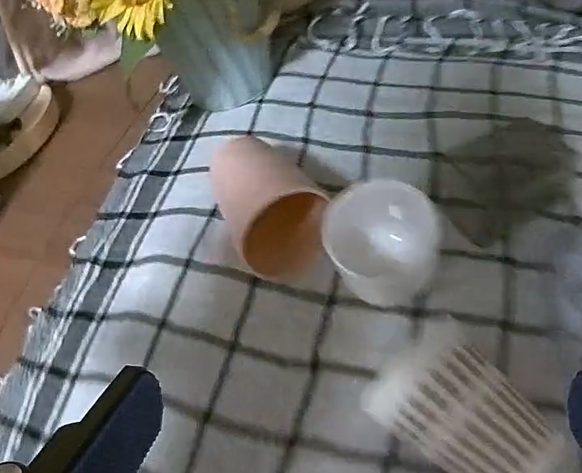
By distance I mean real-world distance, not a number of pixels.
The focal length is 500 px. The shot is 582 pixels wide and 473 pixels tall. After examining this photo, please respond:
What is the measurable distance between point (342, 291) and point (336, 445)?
10.9cm

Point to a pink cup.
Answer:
(270, 216)

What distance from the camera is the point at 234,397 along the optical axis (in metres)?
0.308

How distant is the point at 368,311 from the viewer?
0.327 m

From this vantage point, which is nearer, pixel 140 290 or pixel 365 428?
pixel 365 428

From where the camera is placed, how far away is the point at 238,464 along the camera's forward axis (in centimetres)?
28.0

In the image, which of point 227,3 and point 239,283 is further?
point 227,3

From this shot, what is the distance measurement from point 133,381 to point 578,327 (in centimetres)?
22.2

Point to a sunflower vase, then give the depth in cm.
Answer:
(214, 42), 44.1 cm

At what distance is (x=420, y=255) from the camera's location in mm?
275

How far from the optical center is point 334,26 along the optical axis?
536 mm

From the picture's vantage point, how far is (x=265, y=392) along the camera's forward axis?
307 mm

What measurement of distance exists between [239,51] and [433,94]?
0.638ft

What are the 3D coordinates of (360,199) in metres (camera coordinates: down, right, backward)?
(-0.022, 0.042, -0.302)

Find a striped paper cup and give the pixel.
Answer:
(471, 431)

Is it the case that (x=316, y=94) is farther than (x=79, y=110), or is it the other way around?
(x=79, y=110)

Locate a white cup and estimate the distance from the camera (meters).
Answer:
(385, 238), 0.287 meters

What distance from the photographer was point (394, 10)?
509mm

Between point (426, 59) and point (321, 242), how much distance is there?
0.265 m

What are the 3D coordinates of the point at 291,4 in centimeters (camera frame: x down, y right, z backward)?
(-26.6, -0.6, -53.3)

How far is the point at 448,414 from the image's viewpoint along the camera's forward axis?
0.708 ft

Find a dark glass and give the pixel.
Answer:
(507, 177)
